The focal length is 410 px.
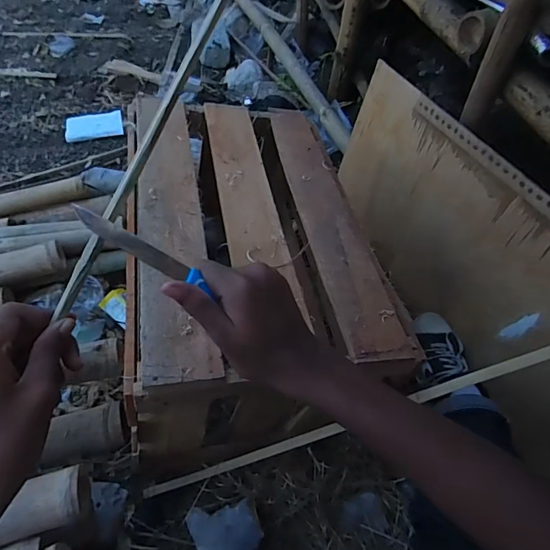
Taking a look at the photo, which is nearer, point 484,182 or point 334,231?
point 334,231

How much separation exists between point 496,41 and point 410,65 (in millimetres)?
856

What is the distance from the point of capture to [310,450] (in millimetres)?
701

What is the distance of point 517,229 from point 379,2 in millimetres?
1133

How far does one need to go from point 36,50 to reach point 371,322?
5.859 ft

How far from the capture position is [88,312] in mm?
925

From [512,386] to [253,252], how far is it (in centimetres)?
49.0

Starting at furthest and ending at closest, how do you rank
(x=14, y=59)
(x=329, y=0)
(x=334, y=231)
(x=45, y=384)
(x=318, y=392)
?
(x=14, y=59) > (x=329, y=0) > (x=334, y=231) > (x=318, y=392) > (x=45, y=384)

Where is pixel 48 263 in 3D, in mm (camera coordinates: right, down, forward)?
(-478, -25, 871)

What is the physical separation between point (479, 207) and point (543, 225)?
121mm

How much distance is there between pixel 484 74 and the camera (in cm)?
71.4

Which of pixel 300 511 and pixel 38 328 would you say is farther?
pixel 300 511

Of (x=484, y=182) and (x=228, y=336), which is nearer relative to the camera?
(x=228, y=336)

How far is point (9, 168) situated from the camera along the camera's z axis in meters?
1.222

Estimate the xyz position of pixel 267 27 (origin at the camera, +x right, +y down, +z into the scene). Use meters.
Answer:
(-0.027, -0.856, 1.429)

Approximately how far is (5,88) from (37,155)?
1.367 ft

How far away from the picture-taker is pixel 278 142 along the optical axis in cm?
76.8

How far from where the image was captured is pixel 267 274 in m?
0.322

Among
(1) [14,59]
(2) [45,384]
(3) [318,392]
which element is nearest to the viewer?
(2) [45,384]

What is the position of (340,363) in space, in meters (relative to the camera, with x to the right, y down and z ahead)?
(0.053, 0.071, 0.331)

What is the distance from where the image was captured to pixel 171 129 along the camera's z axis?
0.731m

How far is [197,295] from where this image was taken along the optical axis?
0.975ft

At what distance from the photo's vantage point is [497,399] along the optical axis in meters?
0.713
